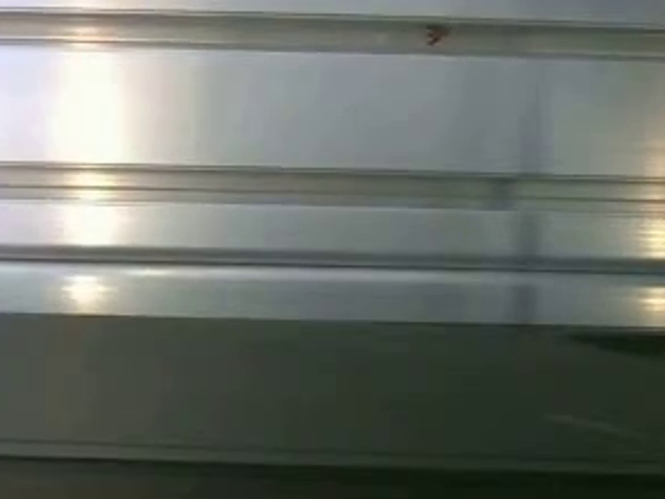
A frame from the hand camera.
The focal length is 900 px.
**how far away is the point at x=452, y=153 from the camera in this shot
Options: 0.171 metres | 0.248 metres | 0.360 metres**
0.248 metres

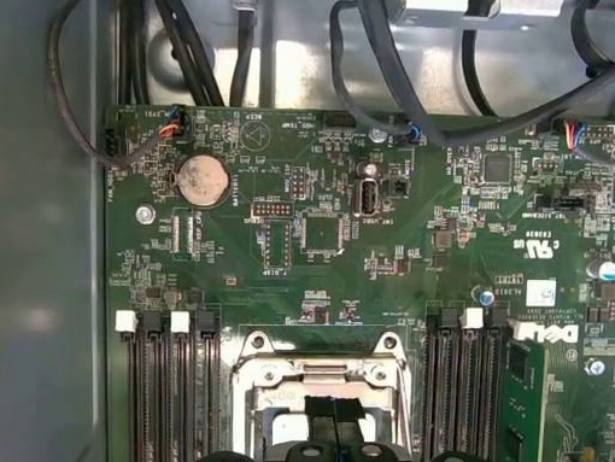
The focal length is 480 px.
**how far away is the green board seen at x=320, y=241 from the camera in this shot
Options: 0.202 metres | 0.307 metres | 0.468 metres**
0.202 metres

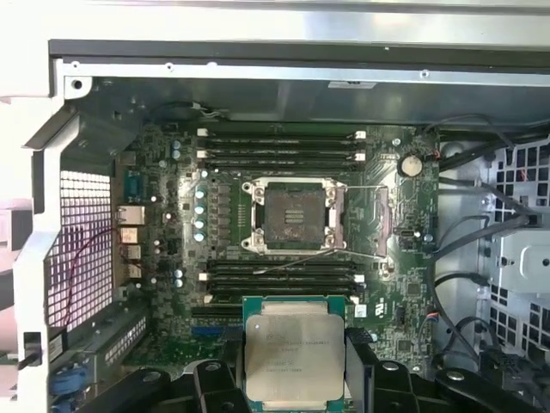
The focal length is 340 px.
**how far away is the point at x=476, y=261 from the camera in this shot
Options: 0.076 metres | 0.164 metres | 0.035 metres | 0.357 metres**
0.357 metres

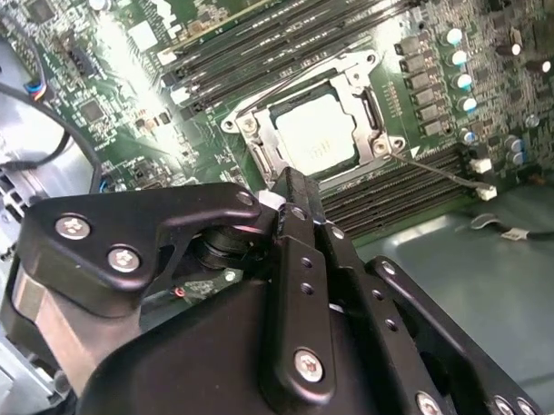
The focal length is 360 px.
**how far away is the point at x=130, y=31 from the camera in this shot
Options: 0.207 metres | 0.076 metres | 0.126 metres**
0.207 metres

